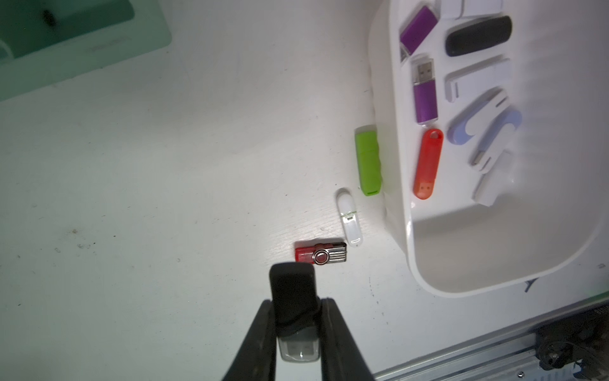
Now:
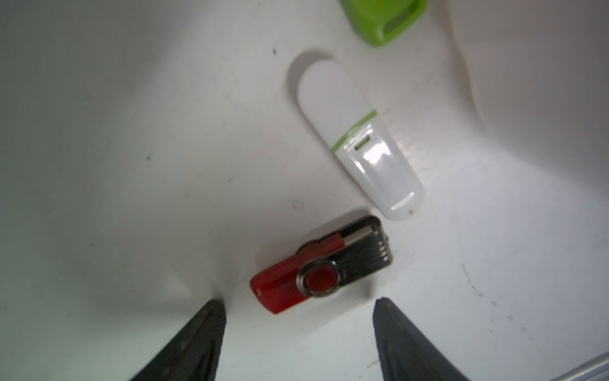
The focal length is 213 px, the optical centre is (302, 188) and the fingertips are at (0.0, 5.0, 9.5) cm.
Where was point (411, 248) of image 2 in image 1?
[353, 259]
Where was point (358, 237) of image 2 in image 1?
[338, 247]
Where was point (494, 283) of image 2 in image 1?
[379, 291]
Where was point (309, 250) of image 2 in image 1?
[320, 245]
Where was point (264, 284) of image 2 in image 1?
[299, 251]
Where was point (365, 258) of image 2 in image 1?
[337, 256]
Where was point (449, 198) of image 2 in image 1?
[370, 246]
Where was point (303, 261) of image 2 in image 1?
[316, 248]
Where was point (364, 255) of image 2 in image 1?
[337, 254]
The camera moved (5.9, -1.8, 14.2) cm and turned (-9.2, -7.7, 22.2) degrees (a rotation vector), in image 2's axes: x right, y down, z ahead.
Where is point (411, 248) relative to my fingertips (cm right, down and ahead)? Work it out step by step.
Same point in image 1: (353, 259)
Lens distortion: small, but non-square pixels can throw off triangulation
Estimated depth: about 9.1 cm
Right of the camera: about 4.7 cm
Down from the camera: about 2.4 cm
Offset = (right, down, depth) - fingertips = (4.7, 2.4, 9.1) - (0.0, 5.0, 9.5) = (4.7, -2.6, -0.4) cm
Between the fingers? no
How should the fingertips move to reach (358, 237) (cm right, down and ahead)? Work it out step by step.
Same point in image 1: (338, 247)
Lens distortion: small, but non-square pixels can throw off triangulation
Estimated depth: about 7.8 cm
Right of the camera = (x - centre x) * depth / focal length = (358 - 302) * 7.8 / 213 = 2.1 cm
Down from the camera = (y - centre y) * depth / focal length = (237 - 188) * 7.8 / 213 = 1.8 cm
Offset = (right, down, depth) - fingertips = (2.1, 1.8, 7.8) - (0.0, 5.0, 9.5) = (2.1, -3.2, -1.7) cm
Between the fingers? no
